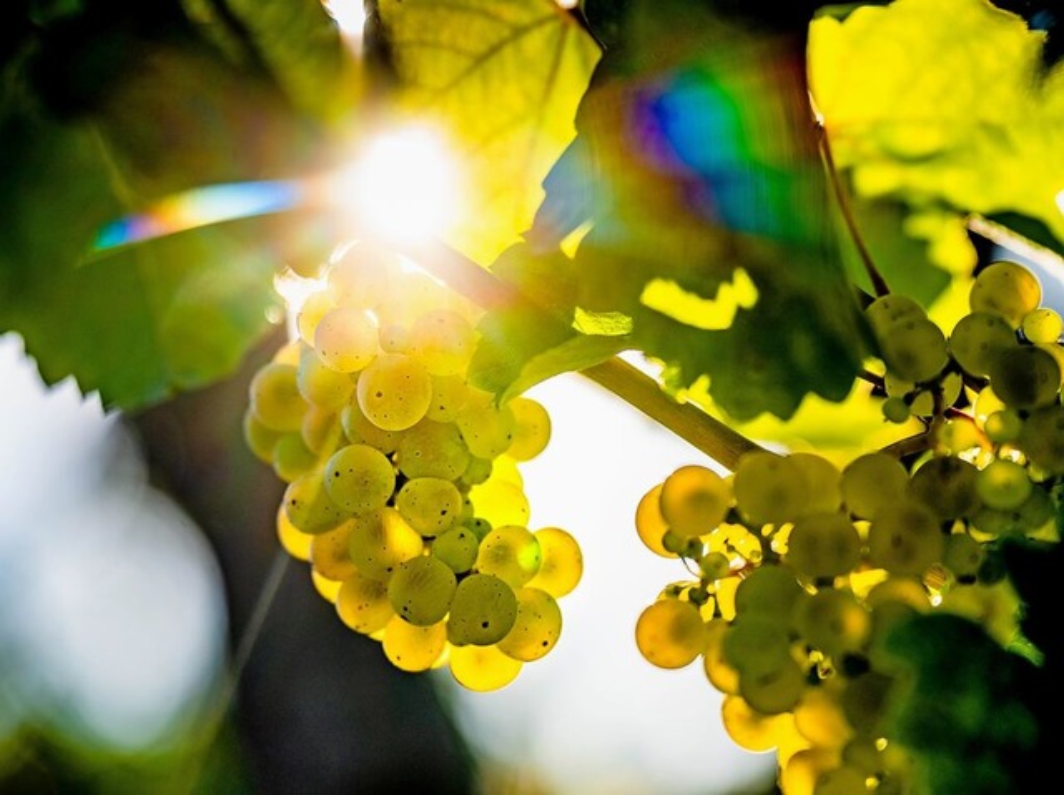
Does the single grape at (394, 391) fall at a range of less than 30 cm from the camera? No.
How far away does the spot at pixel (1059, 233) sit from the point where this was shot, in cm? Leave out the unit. 39.9
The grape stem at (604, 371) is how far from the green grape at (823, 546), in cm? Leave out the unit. 6.0
